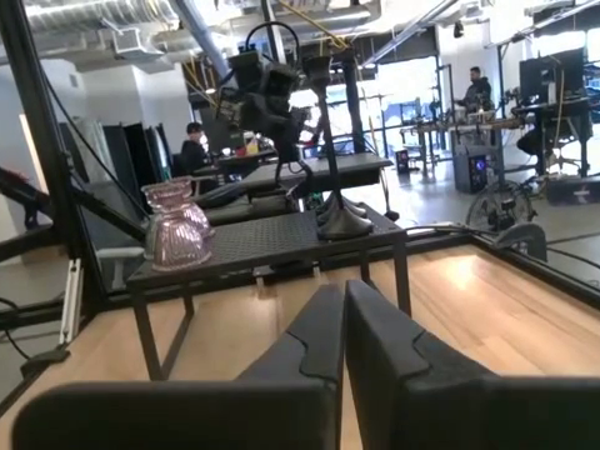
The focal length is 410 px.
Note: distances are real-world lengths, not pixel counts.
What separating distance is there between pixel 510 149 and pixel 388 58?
5.999 feet

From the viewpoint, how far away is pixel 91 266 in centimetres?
73.2

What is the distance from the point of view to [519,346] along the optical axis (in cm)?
42.9

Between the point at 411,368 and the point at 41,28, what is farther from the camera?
the point at 41,28

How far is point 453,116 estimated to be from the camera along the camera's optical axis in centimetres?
474.3

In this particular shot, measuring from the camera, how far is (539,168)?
13.623ft

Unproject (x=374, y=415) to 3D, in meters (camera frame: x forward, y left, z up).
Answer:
(0.074, -0.014, -0.035)

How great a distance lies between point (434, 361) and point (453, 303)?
535 mm

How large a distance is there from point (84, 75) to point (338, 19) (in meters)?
3.226

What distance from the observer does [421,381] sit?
0.186ft

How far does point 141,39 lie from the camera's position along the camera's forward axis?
469.7 cm

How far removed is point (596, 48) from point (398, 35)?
2.167m

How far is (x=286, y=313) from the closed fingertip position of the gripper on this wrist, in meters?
0.532

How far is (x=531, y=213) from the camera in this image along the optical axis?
2759 millimetres

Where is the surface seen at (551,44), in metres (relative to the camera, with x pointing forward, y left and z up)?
(4.512, -2.860, 2.049)

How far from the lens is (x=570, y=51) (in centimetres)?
393.0

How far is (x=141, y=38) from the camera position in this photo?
4692 mm

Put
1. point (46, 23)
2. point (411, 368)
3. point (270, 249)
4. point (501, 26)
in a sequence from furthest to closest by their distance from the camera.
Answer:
1. point (501, 26)
2. point (46, 23)
3. point (270, 249)
4. point (411, 368)

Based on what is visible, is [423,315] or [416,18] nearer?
[423,315]

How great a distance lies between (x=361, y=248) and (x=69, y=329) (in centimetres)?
50.7

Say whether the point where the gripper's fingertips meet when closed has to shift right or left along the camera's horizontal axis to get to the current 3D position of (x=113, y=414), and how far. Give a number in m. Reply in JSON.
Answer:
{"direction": "left", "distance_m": 0.028}

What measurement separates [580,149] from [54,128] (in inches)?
186.03

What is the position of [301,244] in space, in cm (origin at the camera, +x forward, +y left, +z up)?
(47.7, -0.2, -2.3)

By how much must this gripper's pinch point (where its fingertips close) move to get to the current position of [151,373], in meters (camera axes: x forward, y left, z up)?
(0.362, 0.185, -0.154)

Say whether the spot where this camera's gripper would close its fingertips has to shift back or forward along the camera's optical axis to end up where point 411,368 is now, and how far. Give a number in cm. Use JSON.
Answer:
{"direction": "back", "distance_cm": 4.9}

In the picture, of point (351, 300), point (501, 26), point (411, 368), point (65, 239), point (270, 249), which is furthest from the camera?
point (501, 26)

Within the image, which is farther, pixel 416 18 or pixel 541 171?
pixel 416 18
